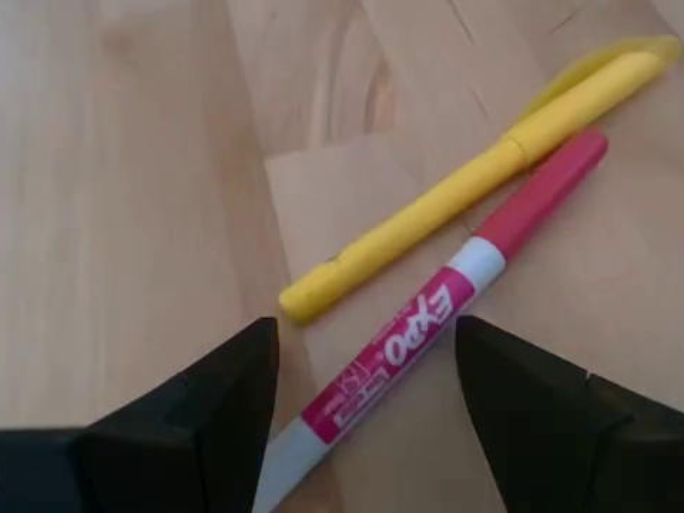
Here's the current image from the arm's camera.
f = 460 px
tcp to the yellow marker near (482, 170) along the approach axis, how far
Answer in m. 0.028 m
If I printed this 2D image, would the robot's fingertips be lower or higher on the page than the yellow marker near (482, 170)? lower
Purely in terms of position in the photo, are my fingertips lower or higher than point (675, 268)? lower
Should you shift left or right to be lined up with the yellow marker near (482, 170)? right
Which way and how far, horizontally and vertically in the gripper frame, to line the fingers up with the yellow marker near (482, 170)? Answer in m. 0.031 m to the right; 0.036 m up
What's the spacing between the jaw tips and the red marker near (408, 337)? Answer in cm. 0.9 cm
